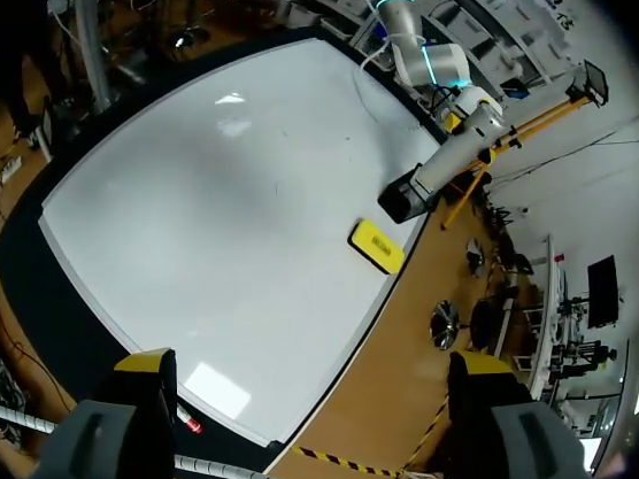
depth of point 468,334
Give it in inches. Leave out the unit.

66.3

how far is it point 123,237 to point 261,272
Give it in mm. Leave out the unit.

226

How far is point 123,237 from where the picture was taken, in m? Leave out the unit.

0.274

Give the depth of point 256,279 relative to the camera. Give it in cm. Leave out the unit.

34.7

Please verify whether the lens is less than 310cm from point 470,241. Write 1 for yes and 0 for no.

1

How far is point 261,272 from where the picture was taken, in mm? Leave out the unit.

352

